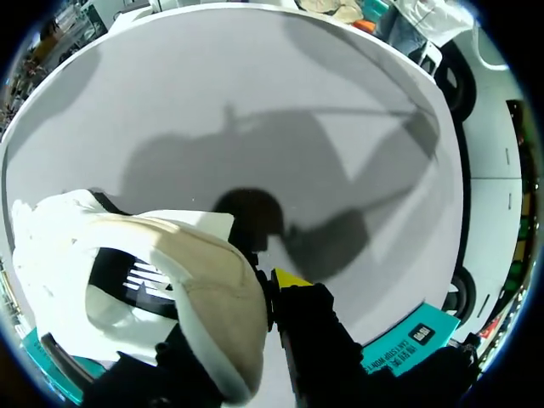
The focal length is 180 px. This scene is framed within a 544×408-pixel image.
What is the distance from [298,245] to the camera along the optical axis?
0.181 metres

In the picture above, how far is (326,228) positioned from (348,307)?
0.130 meters

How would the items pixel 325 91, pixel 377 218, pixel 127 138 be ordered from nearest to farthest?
1. pixel 127 138
2. pixel 325 91
3. pixel 377 218

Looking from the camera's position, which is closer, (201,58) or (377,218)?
(201,58)

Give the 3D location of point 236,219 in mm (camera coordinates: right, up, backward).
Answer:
(-28, -15, -168)

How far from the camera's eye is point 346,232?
194 mm

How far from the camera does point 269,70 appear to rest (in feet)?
0.550

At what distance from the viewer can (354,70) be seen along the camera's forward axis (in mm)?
194

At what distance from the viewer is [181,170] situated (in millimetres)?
154

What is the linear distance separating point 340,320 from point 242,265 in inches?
8.33

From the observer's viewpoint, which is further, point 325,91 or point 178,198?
point 325,91

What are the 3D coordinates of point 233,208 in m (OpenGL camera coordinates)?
(-0.031, -0.005, -0.166)

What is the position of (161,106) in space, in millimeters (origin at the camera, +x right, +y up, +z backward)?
(-110, 102, -145)

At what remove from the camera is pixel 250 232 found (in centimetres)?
17.0

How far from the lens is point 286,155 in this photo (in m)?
0.175

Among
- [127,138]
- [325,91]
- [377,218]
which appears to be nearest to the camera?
[127,138]

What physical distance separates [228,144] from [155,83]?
0.122 metres

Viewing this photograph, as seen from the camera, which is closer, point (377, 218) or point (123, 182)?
point (123, 182)

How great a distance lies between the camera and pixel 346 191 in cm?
19.2

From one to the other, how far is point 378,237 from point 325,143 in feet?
0.474

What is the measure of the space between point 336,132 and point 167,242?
0.650 feet

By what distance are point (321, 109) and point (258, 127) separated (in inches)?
3.17

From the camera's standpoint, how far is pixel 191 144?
155mm
